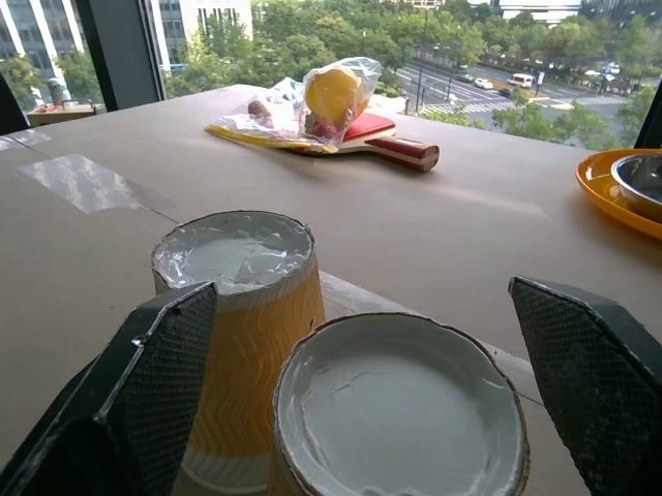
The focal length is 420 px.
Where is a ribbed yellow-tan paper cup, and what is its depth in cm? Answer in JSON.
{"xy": [394, 403], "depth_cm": 9.4}
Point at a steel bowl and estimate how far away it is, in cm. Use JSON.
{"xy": [637, 173], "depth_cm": 37.3}
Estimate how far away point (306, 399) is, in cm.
9.5
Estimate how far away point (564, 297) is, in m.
0.080
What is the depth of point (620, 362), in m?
0.064
